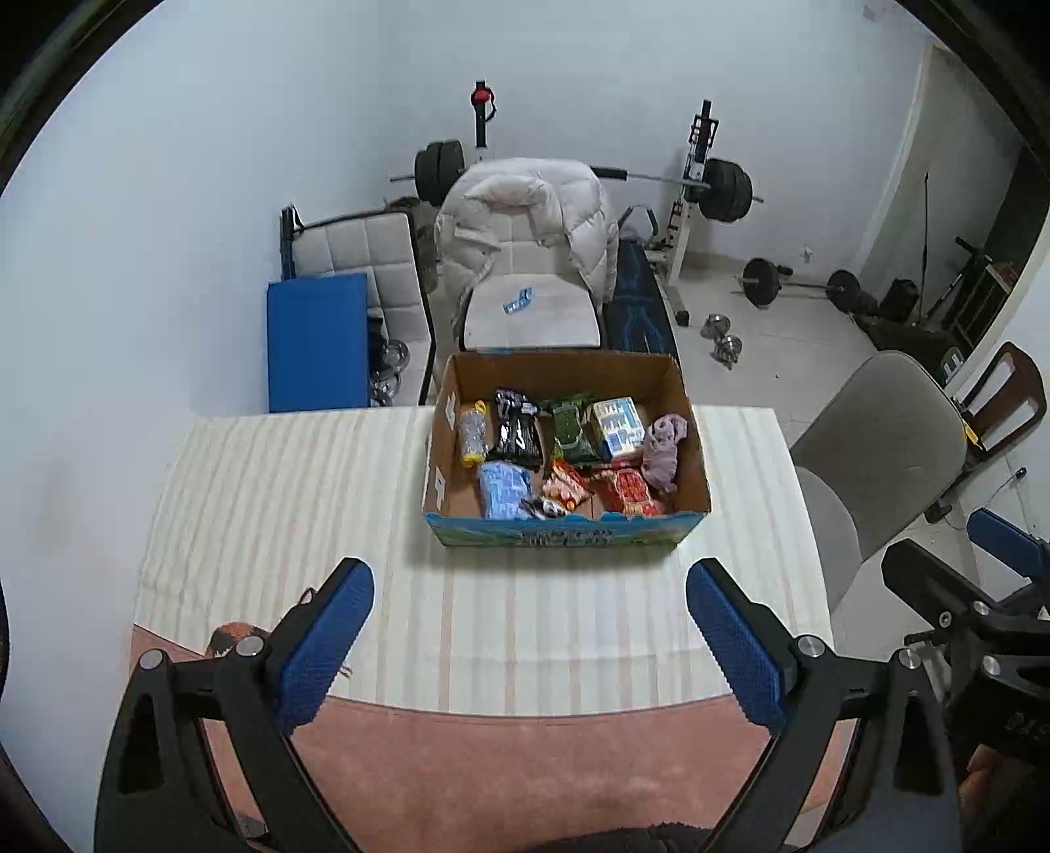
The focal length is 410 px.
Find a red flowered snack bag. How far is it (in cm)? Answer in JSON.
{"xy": [625, 493], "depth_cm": 49.8}
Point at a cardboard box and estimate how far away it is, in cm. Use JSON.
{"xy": [643, 377], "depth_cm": 57.8}
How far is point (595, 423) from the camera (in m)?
0.57
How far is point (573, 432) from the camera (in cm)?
54.4
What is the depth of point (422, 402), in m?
1.02
